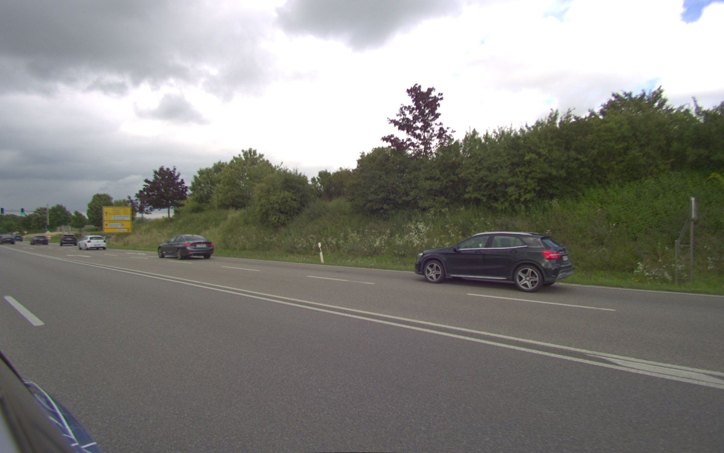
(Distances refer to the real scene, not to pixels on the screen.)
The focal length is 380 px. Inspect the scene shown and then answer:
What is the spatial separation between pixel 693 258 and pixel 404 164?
14305 mm

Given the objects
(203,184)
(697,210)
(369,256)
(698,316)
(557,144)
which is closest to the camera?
(698,316)

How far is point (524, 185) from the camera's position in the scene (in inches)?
698

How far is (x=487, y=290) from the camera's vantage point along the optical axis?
9978 mm

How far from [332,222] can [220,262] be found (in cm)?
806

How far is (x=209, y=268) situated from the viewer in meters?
16.8

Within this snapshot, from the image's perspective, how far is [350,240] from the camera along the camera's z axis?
72.8 ft

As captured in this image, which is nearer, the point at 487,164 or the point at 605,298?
the point at 605,298

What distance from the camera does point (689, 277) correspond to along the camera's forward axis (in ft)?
36.7

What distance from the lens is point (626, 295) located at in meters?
8.99

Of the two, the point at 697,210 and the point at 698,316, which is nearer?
the point at 698,316

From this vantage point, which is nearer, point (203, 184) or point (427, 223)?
point (427, 223)

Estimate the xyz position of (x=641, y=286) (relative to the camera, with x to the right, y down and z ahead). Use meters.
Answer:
(7.84, 1.63, 10.34)

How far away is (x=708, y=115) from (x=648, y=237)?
6.89m

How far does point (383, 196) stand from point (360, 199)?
1613 mm

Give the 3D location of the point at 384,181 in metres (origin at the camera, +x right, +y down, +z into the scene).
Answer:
(1.69, -2.59, 22.72)

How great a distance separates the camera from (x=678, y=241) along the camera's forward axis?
12.8 meters

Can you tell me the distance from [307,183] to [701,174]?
25353 mm

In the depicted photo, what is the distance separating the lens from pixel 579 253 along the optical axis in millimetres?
9277

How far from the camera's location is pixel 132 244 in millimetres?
47021

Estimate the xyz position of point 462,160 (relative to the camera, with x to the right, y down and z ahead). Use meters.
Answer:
(5.69, -3.38, 20.17)

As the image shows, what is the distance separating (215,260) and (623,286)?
19897 mm

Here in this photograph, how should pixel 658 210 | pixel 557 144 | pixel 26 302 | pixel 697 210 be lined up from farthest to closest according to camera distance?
pixel 557 144 → pixel 658 210 → pixel 697 210 → pixel 26 302
